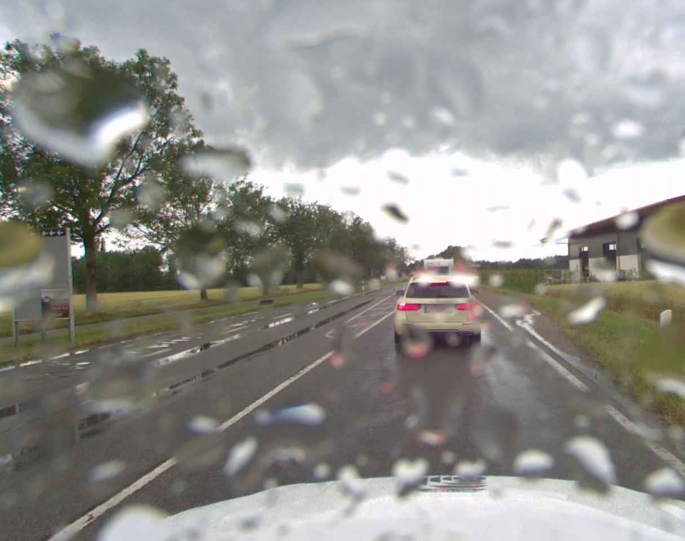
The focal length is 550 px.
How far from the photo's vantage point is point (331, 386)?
7.55 meters

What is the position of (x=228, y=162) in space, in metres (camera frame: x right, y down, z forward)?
(-7.99, -7.90, 42.28)

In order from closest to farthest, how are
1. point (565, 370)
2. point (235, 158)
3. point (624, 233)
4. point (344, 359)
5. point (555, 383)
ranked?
point (555, 383)
point (565, 370)
point (344, 359)
point (235, 158)
point (624, 233)

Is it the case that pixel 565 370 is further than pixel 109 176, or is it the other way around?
pixel 109 176

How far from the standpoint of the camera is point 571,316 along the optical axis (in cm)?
1531

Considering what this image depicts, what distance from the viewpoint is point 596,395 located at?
6215mm

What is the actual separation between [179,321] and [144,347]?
31.9 feet

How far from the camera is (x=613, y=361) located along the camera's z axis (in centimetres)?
748

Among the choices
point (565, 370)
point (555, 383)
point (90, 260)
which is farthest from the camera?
point (90, 260)

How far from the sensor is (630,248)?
63.9 meters

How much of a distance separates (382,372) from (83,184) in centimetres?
2203

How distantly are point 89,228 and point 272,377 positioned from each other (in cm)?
2409

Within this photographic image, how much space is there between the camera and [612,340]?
9395 mm

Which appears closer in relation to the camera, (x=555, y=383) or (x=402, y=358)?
(x=555, y=383)

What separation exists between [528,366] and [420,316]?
2.79 m

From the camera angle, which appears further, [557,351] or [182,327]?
[182,327]

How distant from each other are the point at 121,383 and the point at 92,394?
0.66m

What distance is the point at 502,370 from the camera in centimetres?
808

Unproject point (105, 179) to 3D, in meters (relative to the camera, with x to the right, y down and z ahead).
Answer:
(-10.30, -4.03, 26.75)

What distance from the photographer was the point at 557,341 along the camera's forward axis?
10974mm

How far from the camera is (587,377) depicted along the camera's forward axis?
7.29m

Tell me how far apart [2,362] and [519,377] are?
12.2 m

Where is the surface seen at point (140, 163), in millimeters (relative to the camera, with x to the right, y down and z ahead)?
(-10083, -5456, 30448)
